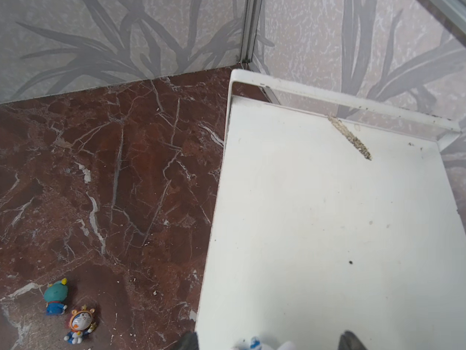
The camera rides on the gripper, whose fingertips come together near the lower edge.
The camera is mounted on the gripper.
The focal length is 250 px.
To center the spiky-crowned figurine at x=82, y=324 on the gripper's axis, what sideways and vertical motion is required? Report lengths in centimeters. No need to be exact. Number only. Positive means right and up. [-27, -24]
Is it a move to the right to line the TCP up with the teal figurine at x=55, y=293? no
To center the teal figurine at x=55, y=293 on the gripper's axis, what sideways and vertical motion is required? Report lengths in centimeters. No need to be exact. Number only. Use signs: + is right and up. [-32, -21]
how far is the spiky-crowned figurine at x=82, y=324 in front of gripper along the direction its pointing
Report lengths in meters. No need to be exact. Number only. 0.20
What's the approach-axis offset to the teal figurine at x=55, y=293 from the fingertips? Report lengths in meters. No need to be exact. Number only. 0.23
